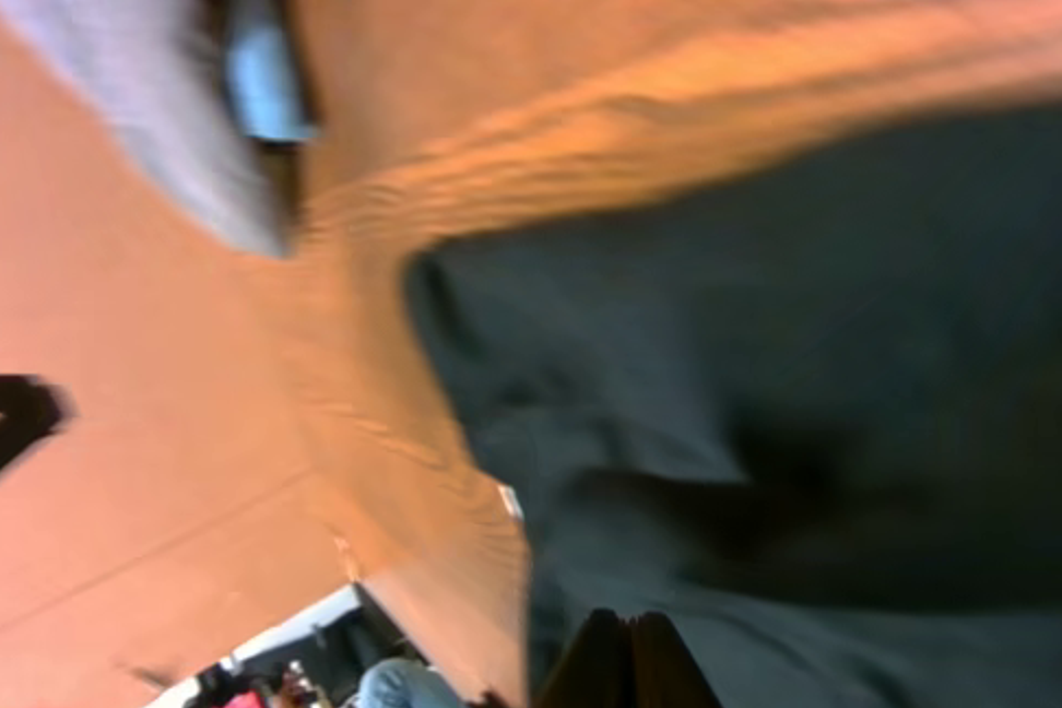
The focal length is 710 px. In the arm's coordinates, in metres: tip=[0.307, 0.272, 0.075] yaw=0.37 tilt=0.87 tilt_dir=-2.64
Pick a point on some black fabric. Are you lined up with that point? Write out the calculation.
Black fabric: pixel (890, 398)
Where the gripper would land if lowered straight down: (951, 422)
Gap right in the image: about -0.014 m
Gap up in the image: about -0.001 m
Image right, in the arm's axes = (cos(yaw), sin(yaw)) = (cos(0.37), sin(0.37)) = (0.932, 0.362)
Image up, in the arm's axes = (-sin(yaw), cos(yaw)) = (-0.362, 0.932)
Move = gap right * image right + gap up * image up = -0.014 * (0.932, 0.362) + (-0.001) * (-0.362, 0.932) = (-0.013, -0.006) m
Target = tip + move = (0.307, 0.272) + (-0.013, -0.006) = (0.294, 0.266) m
Distance to move = sqrt((-0.013)^2 + (-0.006)^2) = 0.014 m
Lined up (within 0.02 m)? 0.014 < 0.02, so yes
